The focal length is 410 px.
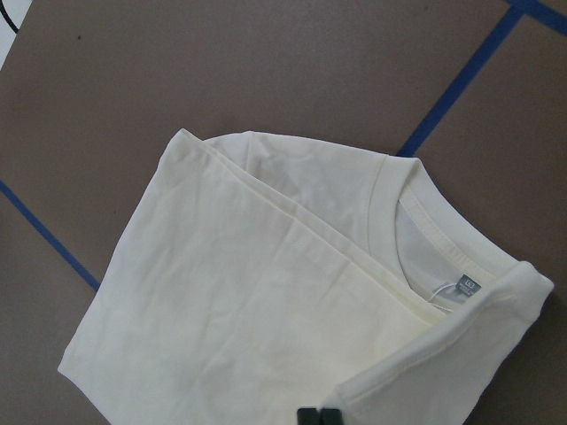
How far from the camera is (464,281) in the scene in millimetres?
289

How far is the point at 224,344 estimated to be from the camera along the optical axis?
0.35 m

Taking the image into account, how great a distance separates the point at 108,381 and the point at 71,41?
340 mm

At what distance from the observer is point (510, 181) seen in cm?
27.8

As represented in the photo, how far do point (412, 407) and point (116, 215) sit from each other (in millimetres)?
315

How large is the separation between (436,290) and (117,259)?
0.29 m

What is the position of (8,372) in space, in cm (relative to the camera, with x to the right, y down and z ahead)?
(-31.0, 18.1, 45.7)

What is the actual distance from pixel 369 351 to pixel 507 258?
11.9 cm

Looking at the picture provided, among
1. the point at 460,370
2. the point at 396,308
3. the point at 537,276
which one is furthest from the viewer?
the point at 396,308

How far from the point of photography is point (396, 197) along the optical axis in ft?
0.98

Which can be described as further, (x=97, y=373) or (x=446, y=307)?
(x=97, y=373)

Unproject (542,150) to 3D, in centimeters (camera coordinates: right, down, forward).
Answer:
(17.1, -4.0, 27.1)

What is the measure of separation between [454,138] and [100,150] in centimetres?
31.9

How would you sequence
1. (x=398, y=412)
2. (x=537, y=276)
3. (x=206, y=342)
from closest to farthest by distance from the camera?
1. (x=398, y=412)
2. (x=537, y=276)
3. (x=206, y=342)

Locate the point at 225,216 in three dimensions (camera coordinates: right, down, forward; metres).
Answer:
(-0.050, 0.005, 0.348)

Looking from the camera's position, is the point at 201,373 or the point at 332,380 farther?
the point at 201,373

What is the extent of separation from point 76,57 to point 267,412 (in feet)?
1.25

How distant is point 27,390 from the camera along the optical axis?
447 millimetres

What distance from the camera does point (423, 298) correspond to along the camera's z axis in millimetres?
299

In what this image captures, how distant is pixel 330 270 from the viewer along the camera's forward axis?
0.31 m

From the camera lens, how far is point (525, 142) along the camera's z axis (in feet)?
0.90

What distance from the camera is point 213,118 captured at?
14.00 inches

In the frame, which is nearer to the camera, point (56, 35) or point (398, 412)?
point (398, 412)
